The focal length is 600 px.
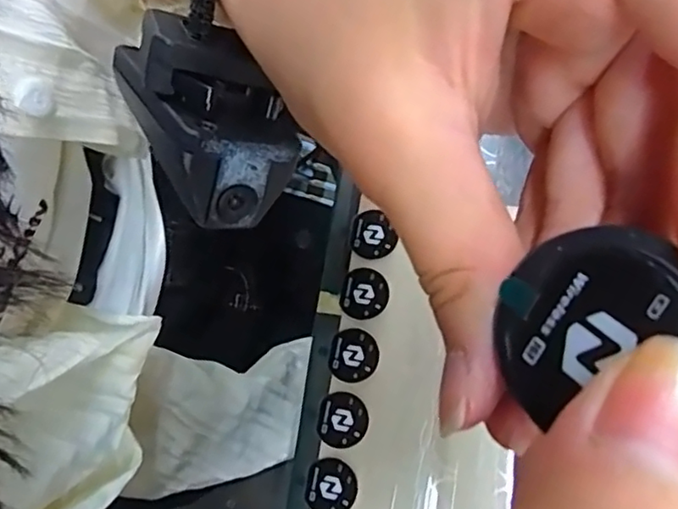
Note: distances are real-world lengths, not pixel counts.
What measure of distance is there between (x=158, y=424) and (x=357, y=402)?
0.462 feet

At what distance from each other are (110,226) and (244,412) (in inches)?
5.25

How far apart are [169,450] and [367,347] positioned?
16.2 centimetres

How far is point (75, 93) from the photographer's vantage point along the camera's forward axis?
0.711 ft

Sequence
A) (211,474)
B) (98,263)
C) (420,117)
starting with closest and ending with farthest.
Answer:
(420,117), (98,263), (211,474)

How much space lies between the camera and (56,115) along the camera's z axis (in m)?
0.211

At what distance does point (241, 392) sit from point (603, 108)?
30.4cm

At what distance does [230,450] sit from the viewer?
379mm

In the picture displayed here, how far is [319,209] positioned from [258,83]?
0.255 metres

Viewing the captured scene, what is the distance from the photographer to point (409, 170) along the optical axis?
89 mm

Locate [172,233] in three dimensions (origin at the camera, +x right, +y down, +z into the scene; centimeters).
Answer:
(-9.6, -1.2, 35.4)

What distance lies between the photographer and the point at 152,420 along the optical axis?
0.349 metres

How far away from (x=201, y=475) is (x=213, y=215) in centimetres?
27.9

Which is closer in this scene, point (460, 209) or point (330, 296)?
point (460, 209)

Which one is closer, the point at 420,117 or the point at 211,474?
the point at 420,117

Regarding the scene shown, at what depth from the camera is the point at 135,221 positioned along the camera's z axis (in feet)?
1.080

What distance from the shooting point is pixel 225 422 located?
0.362 meters

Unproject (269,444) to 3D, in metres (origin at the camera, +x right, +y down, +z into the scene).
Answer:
(-0.044, 0.123, 0.393)

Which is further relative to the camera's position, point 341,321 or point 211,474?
point 211,474

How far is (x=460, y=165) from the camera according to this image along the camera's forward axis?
8.7cm

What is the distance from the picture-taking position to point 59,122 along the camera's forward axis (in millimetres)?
213

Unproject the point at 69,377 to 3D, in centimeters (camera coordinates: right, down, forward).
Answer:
(-10.9, 5.0, 25.3)

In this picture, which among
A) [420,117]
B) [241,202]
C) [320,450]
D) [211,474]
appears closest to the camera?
[420,117]
